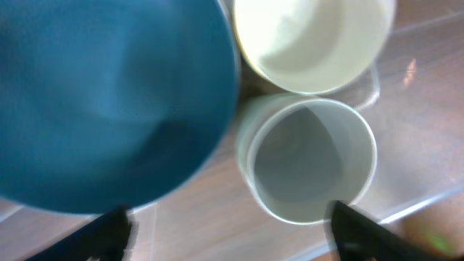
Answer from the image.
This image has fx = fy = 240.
The cup at x=312, y=40, left or right of the fingertips, and how much?
[1] 73 mm right
[2] 73 mm left
1
How far to the side of the end effector does the blue bowl at x=119, y=66 lie?
[1] 97 mm left
[2] 97 mm right
1
Measured only along the gripper's pointing direction, how far away from the fingertips is the blue bowl at x=119, y=66?
[1] 62 mm
[2] 135 mm
2
What's the forward offset of the cup at x=312, y=40 from the fingertips along the tool axis?
[1] 160 mm
[2] 99 mm
[3] 38 mm
[4] 62 mm
1
